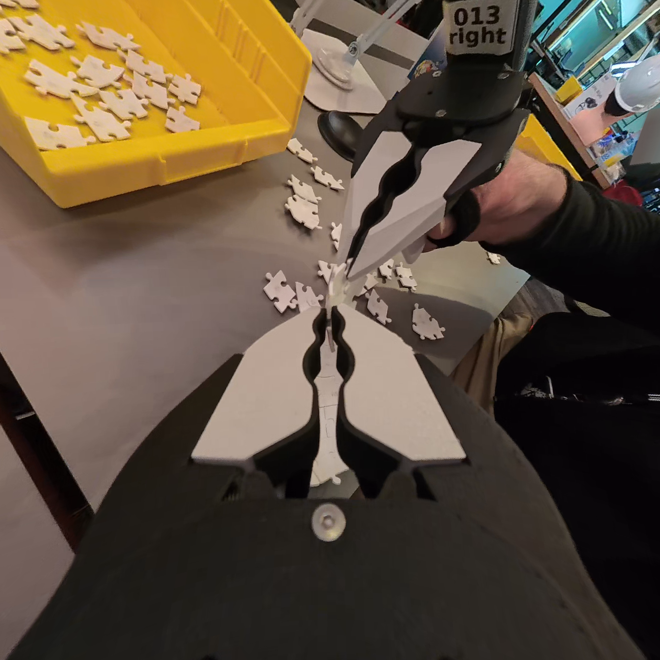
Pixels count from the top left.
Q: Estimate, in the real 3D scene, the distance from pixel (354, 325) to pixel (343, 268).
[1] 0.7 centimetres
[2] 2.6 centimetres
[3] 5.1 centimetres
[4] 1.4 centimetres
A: 3
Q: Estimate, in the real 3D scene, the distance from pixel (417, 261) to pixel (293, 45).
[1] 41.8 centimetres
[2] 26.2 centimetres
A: 2
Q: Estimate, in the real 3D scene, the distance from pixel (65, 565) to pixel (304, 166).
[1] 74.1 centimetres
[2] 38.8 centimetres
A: 2
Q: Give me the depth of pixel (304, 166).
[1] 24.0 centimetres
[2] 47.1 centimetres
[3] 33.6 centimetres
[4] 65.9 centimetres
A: 3
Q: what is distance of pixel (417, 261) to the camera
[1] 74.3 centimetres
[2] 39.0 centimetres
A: 2
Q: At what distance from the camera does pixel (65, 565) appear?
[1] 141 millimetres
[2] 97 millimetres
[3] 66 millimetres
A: 1
